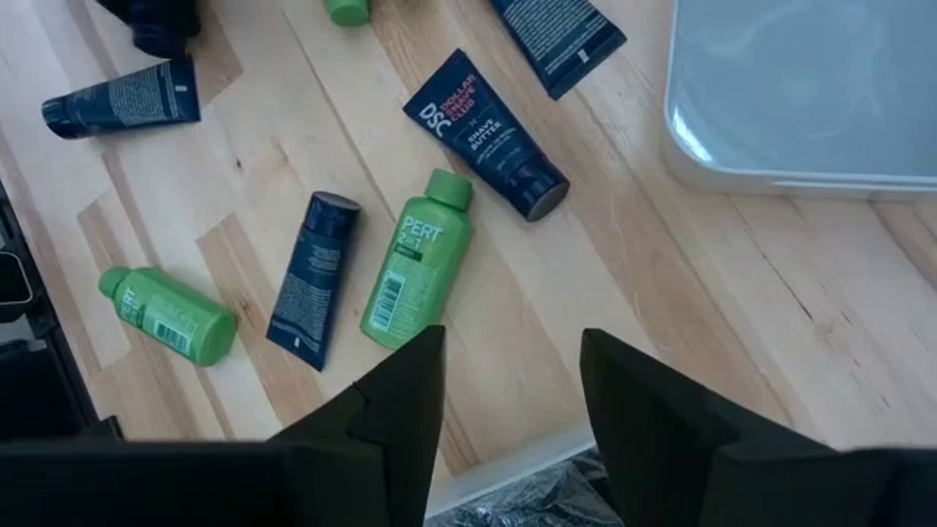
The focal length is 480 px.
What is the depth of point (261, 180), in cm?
30.6
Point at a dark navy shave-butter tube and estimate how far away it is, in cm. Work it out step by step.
Pixel: (308, 302)
Opposite edges: (285, 272), (339, 285)
Apparent size = sqrt((339 - 285)**2 + (285 - 272)**2) = 56 px
Physical size ~ 3.3 cm
Depth = focal length * physical size / apparent size = 480 * 3.3 / 56 = 28.3 cm
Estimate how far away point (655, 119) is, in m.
0.239
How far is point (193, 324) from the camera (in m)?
0.291
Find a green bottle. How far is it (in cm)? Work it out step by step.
Pixel: (431, 240)
Opposite edges: (391, 347), (454, 175)
Apparent size = sqrt((454 - 391)**2 + (347 - 175)**2) = 183 px
Physical size ~ 9.6 cm
Depth = focal length * physical size / apparent size = 480 * 9.6 / 183 = 25.2 cm
